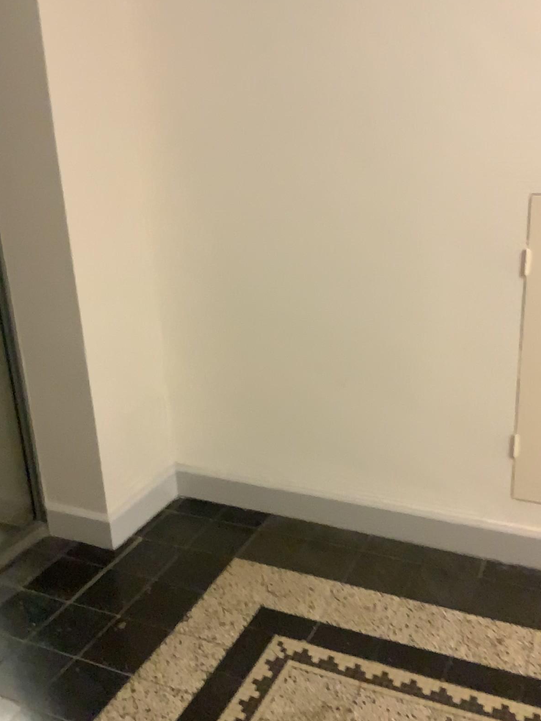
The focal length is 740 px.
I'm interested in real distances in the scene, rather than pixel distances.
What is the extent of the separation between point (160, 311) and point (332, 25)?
1173 millimetres

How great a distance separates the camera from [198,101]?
254cm

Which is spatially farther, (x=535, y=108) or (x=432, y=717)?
(x=535, y=108)

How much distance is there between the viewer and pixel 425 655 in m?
2.11

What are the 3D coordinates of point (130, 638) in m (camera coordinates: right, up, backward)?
(-0.43, -0.85, -2.25)

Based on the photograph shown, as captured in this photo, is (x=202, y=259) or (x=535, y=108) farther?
(x=202, y=259)

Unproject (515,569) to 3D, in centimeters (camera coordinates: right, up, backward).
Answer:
(82, -70, -245)

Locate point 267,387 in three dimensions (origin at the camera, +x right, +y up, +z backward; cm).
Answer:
(-1, -10, -275)

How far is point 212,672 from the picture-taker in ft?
6.84

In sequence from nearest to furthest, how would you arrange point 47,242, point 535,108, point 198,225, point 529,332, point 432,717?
point 432,717 < point 535,108 < point 529,332 < point 47,242 < point 198,225

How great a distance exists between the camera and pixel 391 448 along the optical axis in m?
2.59

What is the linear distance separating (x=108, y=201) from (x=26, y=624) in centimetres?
140

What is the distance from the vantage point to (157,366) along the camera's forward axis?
2.80 meters

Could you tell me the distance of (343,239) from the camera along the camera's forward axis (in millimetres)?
2441

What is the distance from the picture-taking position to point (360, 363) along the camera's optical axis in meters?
2.54

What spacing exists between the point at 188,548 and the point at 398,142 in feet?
5.23

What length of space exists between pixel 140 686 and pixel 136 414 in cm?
99

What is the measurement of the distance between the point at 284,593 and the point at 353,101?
160cm

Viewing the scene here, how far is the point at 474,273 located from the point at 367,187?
1.43 ft

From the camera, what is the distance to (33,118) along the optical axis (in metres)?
2.31

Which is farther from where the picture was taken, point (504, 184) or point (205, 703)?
point (504, 184)

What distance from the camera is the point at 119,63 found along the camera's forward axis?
250 cm

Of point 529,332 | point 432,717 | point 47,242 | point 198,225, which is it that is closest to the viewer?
point 432,717
